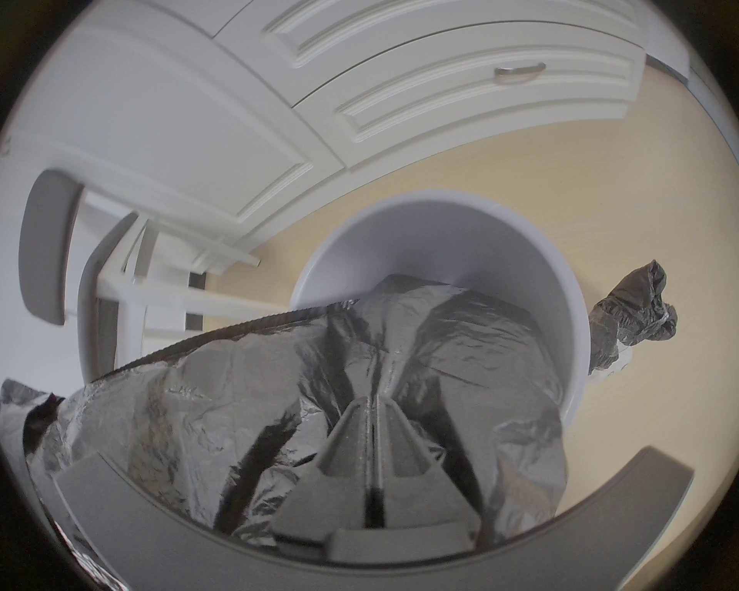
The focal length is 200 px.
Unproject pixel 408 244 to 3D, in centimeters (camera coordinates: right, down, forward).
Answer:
(3.9, -5.0, 19.0)

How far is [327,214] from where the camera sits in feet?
1.715

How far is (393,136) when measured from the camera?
1.107ft

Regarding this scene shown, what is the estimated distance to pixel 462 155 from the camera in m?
0.368

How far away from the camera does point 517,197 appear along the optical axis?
0.305 meters

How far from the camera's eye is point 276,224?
0.568 metres

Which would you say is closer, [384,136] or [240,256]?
[384,136]

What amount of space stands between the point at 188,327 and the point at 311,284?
1074 millimetres

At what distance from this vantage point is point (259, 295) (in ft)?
2.007

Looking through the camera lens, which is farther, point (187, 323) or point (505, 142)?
point (187, 323)

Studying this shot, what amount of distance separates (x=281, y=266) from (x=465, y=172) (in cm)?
55.0

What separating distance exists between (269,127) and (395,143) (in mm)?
250

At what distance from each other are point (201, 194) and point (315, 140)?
31.5 cm

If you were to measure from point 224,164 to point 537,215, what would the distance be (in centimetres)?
63.4

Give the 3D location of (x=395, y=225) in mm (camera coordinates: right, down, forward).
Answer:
(23, -62, 168)

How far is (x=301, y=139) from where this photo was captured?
31.5 centimetres

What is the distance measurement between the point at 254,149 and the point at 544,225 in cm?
57.1

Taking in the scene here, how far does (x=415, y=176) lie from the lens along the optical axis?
0.415m

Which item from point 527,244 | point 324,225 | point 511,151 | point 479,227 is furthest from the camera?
point 324,225

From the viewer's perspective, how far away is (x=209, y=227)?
489 mm

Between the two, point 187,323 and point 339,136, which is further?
point 187,323

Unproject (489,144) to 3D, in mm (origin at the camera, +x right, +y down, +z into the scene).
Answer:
(270, -341, 340)

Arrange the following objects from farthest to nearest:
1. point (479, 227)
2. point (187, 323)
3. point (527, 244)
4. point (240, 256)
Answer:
point (187, 323), point (240, 256), point (479, 227), point (527, 244)
